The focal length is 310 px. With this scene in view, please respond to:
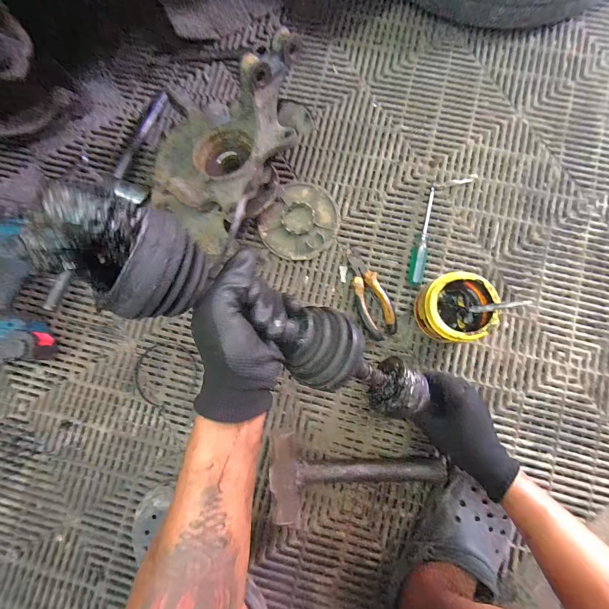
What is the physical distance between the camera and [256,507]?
0.479 m

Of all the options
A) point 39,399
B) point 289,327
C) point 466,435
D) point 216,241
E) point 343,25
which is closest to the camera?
point 289,327

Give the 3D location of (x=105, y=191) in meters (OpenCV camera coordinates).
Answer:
(-0.335, -0.191, 0.517)

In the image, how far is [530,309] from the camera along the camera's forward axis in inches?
19.83

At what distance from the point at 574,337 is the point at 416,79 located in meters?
0.515

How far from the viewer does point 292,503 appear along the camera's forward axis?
0.438m

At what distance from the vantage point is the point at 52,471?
495mm

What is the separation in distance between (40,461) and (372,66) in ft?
2.900

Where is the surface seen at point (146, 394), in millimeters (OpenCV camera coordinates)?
(-264, 151, 515)

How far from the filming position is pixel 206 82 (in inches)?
22.56

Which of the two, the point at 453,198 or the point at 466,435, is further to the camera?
the point at 453,198

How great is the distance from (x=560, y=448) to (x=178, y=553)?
0.547 m

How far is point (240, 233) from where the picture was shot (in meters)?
0.541

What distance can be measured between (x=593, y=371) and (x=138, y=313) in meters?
0.637

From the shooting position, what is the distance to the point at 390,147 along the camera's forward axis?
1.782 ft

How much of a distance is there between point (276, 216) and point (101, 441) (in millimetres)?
473

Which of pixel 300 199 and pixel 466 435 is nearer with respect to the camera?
pixel 466 435

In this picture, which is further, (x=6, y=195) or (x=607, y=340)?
(x=6, y=195)

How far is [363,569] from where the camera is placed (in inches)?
18.16

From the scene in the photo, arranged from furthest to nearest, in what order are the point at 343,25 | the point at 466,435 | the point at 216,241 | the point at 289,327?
1. the point at 343,25
2. the point at 216,241
3. the point at 466,435
4. the point at 289,327

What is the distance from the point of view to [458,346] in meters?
0.502

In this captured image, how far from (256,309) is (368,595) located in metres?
0.487

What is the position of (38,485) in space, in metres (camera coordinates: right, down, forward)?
(-0.425, 0.289, 0.491)
